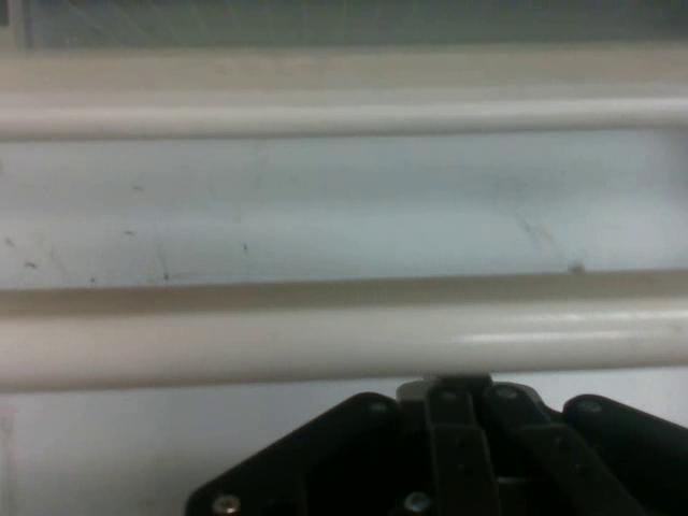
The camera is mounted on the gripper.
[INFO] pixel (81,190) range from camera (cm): 27.2
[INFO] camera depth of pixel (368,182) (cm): 27.8
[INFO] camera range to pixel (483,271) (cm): 26.9
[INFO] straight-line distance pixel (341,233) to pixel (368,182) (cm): 2.6
